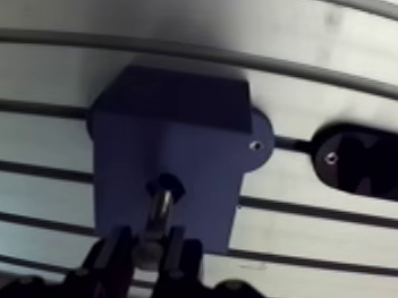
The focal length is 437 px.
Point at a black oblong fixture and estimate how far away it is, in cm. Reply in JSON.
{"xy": [385, 166], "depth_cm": 26.8}
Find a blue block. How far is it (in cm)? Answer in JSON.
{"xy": [190, 146], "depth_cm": 20.2}
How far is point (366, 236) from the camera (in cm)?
32.2
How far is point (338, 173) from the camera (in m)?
0.277
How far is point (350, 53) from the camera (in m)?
0.240
